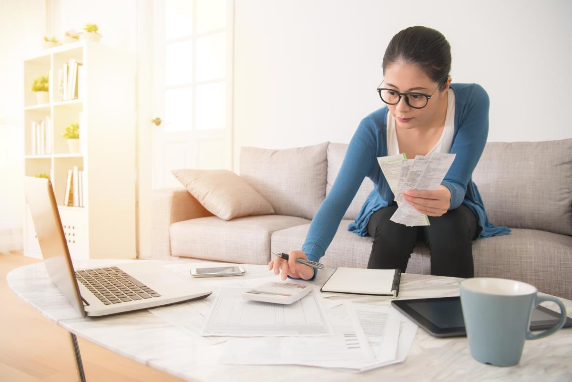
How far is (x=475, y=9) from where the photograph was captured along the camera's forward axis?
2.13 m

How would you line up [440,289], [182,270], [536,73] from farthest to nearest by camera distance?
[536,73]
[182,270]
[440,289]

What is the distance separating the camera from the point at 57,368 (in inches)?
51.7

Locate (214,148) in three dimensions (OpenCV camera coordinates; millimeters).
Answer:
(-545, -323, 3055)

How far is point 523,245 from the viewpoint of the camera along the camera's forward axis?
139 cm

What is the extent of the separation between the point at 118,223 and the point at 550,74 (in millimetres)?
2924

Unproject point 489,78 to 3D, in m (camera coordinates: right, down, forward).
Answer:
(1.07, -0.59, 2.12)

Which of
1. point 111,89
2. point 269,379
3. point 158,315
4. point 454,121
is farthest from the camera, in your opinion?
point 111,89

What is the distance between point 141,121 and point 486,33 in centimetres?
255

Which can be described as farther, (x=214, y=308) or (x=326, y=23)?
(x=326, y=23)

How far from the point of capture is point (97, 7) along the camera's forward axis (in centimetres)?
346

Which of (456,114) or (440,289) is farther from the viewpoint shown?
(456,114)

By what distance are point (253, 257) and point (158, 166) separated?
177 centimetres

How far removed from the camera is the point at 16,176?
11.3 ft

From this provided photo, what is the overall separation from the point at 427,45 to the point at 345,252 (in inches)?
32.9

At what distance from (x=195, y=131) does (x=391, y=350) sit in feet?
9.18

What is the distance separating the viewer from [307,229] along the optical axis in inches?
72.1

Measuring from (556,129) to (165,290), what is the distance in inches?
80.1

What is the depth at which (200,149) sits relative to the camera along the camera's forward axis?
123 inches

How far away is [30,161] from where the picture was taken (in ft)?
10.6

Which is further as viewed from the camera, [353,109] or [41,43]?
[41,43]

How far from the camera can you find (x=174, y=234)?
2090mm

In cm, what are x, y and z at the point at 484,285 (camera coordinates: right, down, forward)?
(25, 12, 51)
